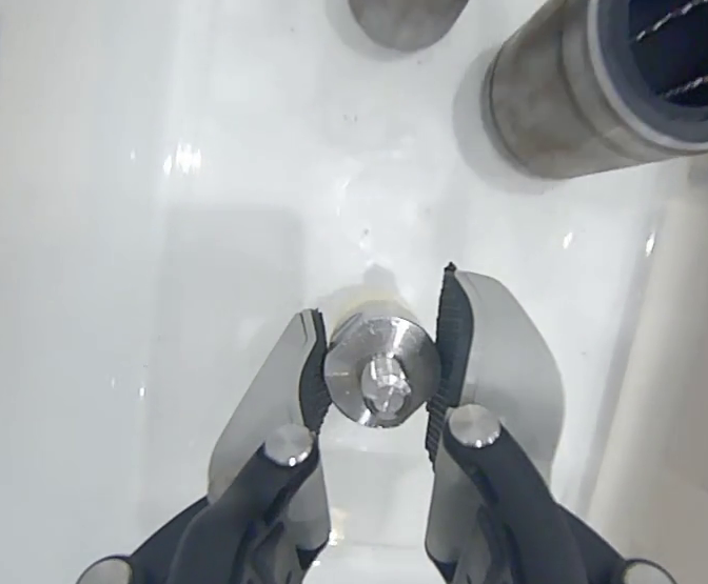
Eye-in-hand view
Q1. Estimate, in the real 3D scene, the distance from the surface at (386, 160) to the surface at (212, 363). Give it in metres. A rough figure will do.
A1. It's about 0.09 metres.

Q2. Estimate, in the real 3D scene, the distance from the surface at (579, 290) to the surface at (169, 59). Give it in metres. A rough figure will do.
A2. It's about 0.16 metres.

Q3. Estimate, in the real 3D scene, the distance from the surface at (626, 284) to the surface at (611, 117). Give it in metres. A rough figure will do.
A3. It's about 0.10 metres.

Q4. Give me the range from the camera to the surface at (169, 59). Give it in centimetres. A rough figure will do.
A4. Estimated at 16 centimetres.

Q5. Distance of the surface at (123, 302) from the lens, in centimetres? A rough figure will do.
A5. I'd say 17 centimetres.

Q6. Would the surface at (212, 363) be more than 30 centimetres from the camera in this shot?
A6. no

